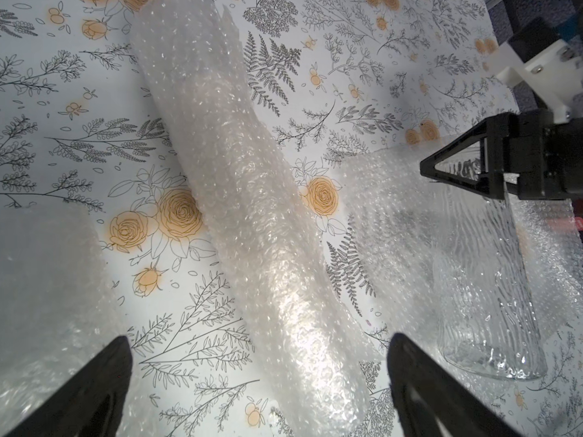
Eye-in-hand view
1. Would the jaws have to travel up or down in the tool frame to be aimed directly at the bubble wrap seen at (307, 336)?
Go down.
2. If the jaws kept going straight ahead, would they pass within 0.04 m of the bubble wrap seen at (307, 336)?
no
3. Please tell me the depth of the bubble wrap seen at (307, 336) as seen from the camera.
About 0.183 m from the camera.
